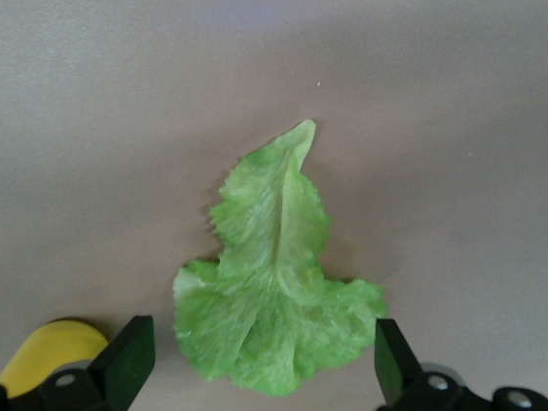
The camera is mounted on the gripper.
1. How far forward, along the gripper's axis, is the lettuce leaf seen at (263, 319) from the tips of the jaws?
2.0 in.
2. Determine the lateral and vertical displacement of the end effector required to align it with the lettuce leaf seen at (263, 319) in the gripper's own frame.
Left: 0.2 in, down: 0.9 in.
